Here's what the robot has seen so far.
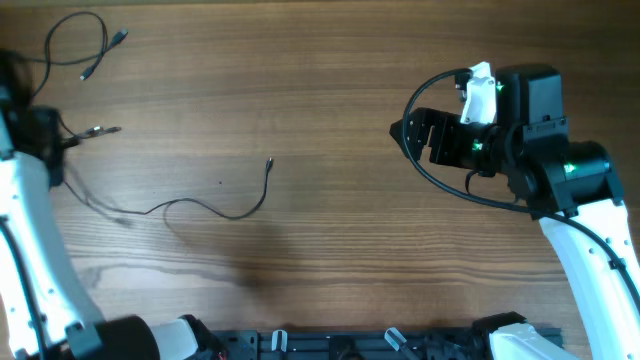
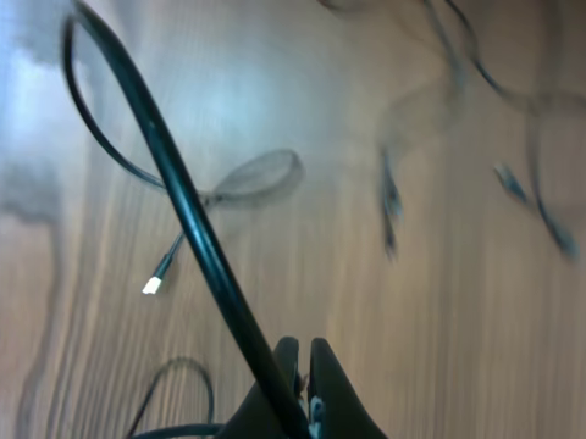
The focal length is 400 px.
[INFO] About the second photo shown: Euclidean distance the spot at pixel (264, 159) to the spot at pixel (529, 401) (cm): 41.0
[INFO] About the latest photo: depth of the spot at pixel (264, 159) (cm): 35.8
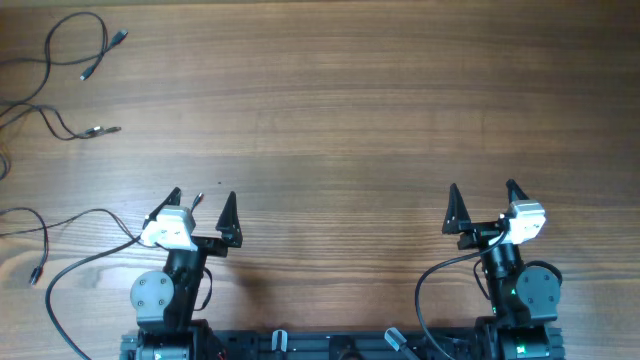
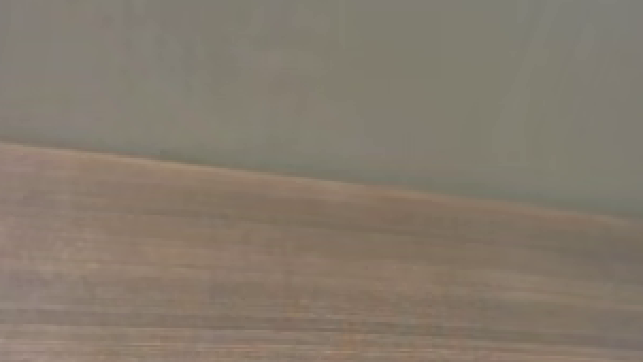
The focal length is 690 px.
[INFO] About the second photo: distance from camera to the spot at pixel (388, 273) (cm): 39.3
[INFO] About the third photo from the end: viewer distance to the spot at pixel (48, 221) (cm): 31.6
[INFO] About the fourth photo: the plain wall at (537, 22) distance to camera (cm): 60.1
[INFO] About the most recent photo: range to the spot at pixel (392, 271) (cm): 50.3
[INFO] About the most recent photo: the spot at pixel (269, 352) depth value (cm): 39.4
